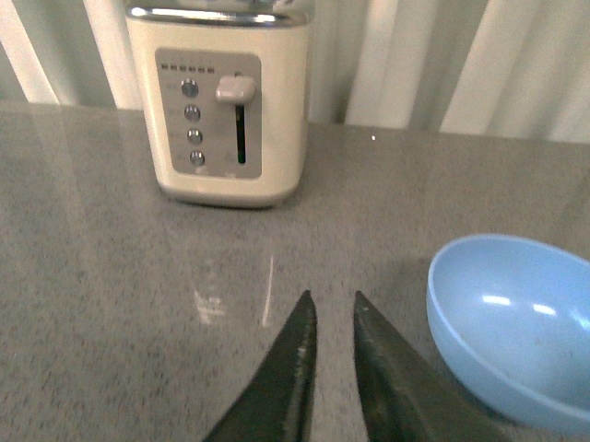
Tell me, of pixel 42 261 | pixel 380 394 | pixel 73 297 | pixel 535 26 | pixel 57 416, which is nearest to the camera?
pixel 380 394

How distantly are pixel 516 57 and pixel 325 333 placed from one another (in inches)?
20.82

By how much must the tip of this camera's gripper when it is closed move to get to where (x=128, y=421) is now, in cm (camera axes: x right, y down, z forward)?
(-10.1, 8.7, 10.0)

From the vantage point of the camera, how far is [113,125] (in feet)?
1.935

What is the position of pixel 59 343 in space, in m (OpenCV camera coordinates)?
(-0.157, 0.078, 0.243)

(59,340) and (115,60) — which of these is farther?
(115,60)

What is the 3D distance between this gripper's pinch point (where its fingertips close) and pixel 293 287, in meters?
0.197

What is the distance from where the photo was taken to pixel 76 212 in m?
0.376

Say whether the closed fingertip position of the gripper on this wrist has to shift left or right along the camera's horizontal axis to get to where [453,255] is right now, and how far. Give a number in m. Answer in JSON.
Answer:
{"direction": "right", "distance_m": 0.105}

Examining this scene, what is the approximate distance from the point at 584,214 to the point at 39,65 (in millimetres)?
794

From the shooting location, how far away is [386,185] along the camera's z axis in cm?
45.5

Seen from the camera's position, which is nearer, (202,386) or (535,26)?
(202,386)

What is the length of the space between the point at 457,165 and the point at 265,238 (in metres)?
0.321

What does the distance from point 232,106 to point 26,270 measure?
0.218 meters

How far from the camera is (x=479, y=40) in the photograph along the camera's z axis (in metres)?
0.518

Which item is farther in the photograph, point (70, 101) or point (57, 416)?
point (70, 101)

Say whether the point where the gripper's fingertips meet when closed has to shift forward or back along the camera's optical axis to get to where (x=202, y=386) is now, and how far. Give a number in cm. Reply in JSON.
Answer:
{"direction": "forward", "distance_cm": 11.9}

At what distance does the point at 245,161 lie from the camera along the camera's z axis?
1.101 feet

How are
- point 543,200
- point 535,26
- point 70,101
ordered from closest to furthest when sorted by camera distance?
1. point 543,200
2. point 535,26
3. point 70,101

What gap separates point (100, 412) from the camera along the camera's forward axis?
0.206 m

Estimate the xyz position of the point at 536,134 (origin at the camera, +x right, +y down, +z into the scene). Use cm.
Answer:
(40.2, -15.3, 60.7)

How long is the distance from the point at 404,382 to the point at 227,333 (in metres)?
0.205

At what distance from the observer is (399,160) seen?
1.721ft

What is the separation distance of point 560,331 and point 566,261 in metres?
0.049

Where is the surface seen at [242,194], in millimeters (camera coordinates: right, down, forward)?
(-50, -31, 359)

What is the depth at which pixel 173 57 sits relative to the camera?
0.946 ft

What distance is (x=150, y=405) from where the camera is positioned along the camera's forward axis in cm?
21.0
